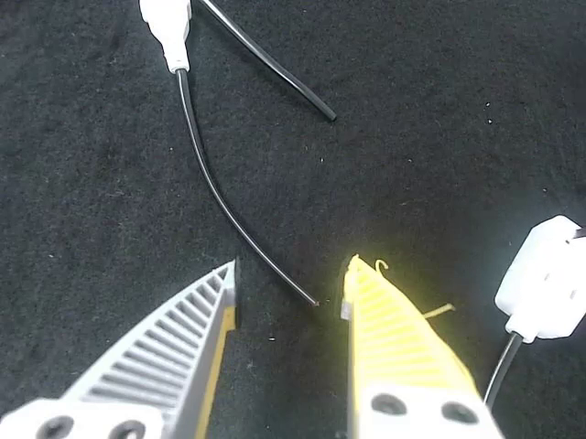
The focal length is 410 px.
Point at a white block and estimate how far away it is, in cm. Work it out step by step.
Position in the image: (545, 275)
Opposite edges: (540, 223), (540, 338)
Size in pixels = 338 - 223 = 115 px
Real size ≈ 5.2 cm
Depth = focal length · real size / size in pixels = 410 · 5.2 / 115 = 18.5 cm
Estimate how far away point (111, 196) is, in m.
0.17
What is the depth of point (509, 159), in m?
0.21
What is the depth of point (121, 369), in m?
0.08
